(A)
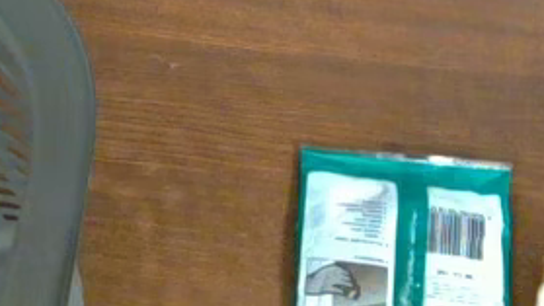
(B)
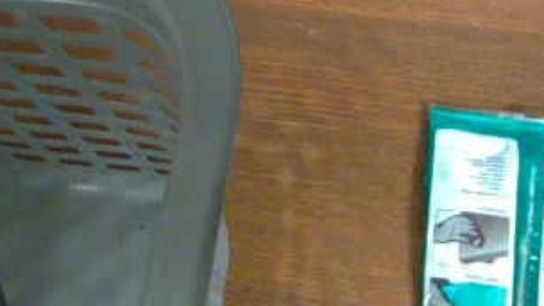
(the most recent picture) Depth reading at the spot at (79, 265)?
44.9 cm
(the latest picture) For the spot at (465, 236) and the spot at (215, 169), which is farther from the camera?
the spot at (465, 236)
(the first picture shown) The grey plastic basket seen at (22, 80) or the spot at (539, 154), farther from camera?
the spot at (539, 154)
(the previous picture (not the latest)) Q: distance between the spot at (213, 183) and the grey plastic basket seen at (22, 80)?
29.8 cm
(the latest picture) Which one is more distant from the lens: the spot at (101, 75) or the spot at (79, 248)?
the spot at (79, 248)
